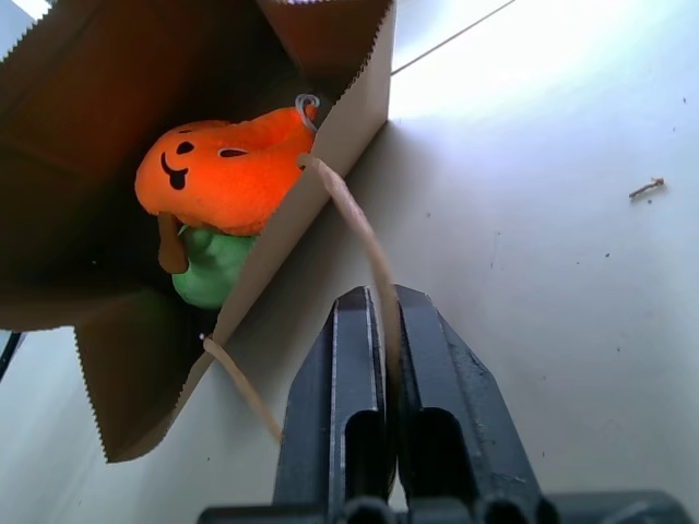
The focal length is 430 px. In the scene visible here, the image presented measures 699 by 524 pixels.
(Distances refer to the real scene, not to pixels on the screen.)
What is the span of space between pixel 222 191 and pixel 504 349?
13.4cm

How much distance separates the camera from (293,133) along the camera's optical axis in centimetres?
21.1

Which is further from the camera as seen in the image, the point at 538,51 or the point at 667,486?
the point at 538,51

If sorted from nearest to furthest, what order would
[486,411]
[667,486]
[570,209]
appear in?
[486,411] < [667,486] < [570,209]

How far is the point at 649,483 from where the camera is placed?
4.18 inches

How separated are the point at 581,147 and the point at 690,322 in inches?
2.97

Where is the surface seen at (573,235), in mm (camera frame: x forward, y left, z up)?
(148, -80, 9)

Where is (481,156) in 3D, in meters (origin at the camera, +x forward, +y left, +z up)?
(0.190, -0.061, 0.047)

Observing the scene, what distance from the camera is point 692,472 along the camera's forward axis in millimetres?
102

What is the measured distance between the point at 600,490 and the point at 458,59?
206mm

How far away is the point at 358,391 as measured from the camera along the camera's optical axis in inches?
2.51

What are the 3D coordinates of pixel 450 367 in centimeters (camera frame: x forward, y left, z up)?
(6.7, -1.7, -1.6)

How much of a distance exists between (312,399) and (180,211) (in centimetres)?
16.2

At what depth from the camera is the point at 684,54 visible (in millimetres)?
154

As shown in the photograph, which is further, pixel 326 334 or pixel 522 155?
pixel 522 155

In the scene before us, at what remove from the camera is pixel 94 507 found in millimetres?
259

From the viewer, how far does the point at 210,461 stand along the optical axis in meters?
0.206

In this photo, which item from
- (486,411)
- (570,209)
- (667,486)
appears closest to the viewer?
(486,411)

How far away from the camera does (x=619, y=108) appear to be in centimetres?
16.0

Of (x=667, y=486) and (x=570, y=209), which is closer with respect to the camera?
(x=667, y=486)

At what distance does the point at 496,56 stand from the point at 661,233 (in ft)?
0.418

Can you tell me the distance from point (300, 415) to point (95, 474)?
290 millimetres

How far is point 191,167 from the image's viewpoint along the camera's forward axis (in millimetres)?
198
